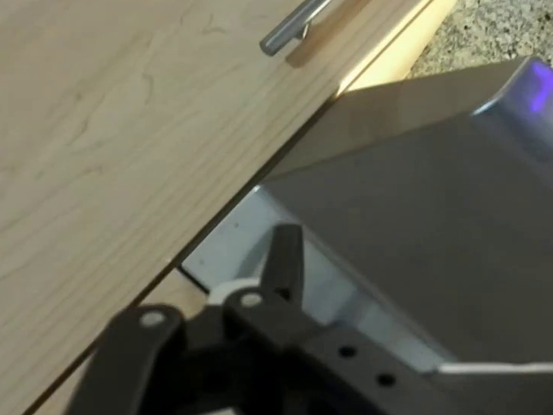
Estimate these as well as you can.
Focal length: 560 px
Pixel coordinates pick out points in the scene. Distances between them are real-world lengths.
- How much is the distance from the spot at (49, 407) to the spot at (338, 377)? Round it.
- roughly 11 inches
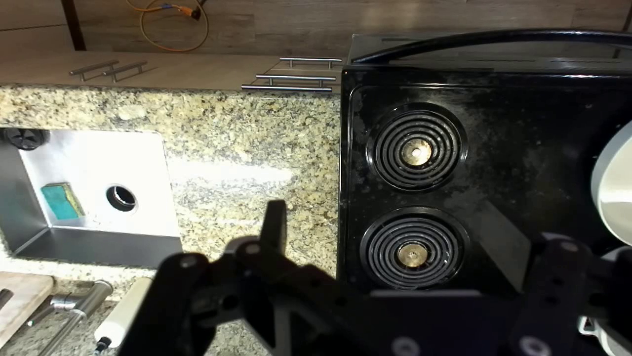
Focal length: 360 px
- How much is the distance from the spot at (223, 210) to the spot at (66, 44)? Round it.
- roughly 49 inches
